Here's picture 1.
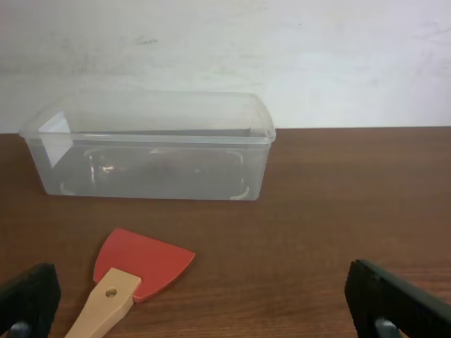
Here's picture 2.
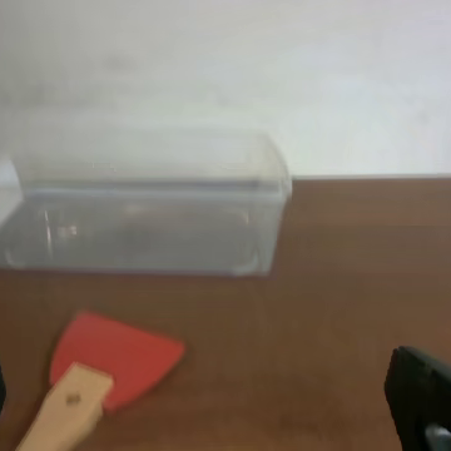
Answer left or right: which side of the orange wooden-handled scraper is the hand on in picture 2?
Right.
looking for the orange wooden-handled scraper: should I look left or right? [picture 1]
Left.
